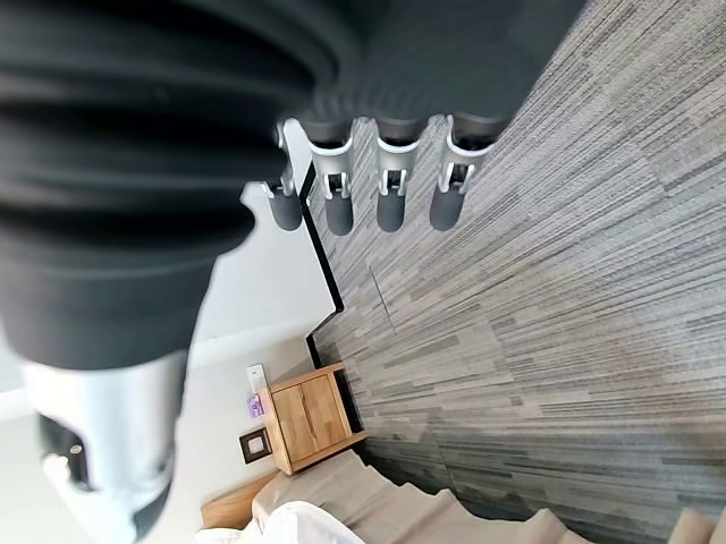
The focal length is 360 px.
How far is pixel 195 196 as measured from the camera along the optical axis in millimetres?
64

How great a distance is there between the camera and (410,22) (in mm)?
63

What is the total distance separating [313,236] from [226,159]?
1637mm

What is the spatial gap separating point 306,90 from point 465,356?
100.4 centimetres

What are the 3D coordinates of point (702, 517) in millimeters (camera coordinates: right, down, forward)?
(466, 299, 455)

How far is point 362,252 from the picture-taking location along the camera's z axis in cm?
134.7

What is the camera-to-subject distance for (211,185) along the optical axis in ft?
0.208

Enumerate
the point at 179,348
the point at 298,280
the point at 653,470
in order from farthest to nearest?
the point at 298,280 → the point at 653,470 → the point at 179,348

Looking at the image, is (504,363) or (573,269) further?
(504,363)

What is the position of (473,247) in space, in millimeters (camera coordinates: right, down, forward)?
(320, -104, 897)

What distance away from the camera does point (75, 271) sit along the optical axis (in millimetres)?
58

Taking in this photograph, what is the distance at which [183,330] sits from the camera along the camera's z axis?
87 millimetres

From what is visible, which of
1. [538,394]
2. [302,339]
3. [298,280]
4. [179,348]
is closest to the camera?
[179,348]

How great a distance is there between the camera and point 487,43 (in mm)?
76

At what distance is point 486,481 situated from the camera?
0.999 meters

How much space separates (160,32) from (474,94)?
0.065 metres

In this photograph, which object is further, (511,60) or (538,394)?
(538,394)

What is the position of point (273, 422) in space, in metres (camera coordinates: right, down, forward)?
(-0.311, 0.575, 1.549)

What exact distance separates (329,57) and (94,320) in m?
0.063

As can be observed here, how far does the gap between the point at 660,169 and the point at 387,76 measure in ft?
2.286

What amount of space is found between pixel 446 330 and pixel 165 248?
3.380 ft

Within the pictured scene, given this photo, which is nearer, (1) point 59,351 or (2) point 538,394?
(1) point 59,351

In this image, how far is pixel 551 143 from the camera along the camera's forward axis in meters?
0.690
